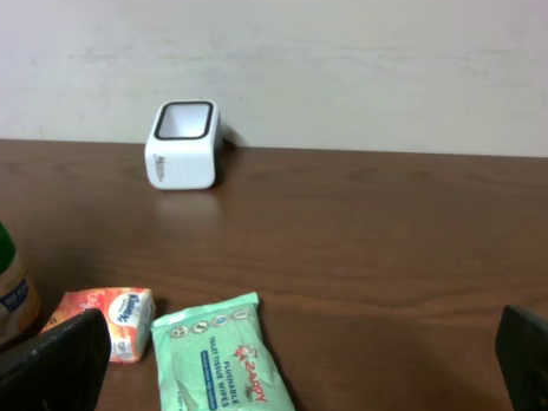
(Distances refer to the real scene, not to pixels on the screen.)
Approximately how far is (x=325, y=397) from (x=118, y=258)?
0.25 m

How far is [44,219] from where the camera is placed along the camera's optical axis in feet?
1.55

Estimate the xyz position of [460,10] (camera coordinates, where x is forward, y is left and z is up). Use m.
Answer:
(0.473, -0.239, 0.251)

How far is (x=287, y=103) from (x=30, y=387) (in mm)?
547

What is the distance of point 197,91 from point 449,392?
1.694 feet

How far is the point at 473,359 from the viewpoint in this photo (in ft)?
0.90

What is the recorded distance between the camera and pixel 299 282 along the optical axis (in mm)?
354

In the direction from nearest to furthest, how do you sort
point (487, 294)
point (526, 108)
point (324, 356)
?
point (324, 356) → point (487, 294) → point (526, 108)

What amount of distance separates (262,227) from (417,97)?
0.30m

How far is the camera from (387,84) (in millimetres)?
537

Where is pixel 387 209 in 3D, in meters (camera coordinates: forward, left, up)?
(0.450, -0.136, -0.005)

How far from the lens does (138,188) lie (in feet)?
1.73

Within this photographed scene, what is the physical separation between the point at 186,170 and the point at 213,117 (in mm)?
83

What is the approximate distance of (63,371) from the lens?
78 mm

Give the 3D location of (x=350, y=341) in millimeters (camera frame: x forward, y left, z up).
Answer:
(295, -59, -106)

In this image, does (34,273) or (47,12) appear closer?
(34,273)

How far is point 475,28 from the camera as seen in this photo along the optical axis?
0.48m

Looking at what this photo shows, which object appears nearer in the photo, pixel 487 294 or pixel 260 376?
pixel 260 376

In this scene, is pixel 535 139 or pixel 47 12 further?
pixel 47 12

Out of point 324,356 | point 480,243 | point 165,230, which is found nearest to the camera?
point 324,356

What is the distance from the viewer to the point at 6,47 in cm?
62.0

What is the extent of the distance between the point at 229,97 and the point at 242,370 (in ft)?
1.45

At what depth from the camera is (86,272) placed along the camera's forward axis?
384 mm
